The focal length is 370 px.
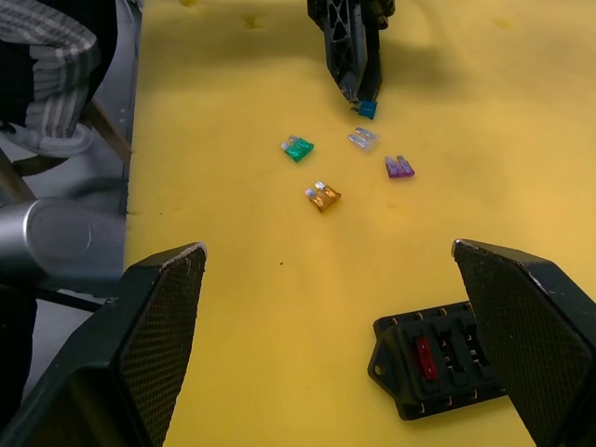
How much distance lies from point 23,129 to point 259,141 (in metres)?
0.663

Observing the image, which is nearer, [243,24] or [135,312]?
[135,312]

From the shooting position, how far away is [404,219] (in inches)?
9.68

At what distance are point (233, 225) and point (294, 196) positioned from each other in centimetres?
4.5

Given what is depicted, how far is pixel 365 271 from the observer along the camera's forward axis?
22.3 centimetres

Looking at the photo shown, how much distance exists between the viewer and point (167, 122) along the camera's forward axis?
261 mm

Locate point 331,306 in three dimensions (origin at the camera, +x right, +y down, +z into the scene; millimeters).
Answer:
(18, 50, 209)

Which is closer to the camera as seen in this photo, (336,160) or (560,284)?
(560,284)

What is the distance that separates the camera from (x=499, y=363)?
0.083 m

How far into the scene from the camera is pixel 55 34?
1.721 feet

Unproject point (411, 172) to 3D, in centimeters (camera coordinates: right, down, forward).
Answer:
(8.0, -3.3, 26.2)

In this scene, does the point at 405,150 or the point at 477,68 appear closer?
the point at 405,150

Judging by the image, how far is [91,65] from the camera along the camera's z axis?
592mm

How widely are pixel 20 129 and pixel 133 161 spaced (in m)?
0.625

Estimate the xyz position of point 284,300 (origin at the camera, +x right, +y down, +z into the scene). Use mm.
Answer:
(-8, 46, 207)

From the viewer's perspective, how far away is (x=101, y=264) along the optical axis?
0.391 metres

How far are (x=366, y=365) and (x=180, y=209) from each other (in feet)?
0.468

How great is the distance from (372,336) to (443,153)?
15.5 cm

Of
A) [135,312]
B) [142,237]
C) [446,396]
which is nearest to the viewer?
[135,312]

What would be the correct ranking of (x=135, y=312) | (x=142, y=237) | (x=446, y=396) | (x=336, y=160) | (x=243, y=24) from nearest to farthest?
1. (x=135, y=312)
2. (x=446, y=396)
3. (x=142, y=237)
4. (x=336, y=160)
5. (x=243, y=24)

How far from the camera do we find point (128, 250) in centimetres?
21.1

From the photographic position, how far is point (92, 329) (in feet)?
0.199

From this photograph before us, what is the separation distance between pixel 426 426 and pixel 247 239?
0.140 metres
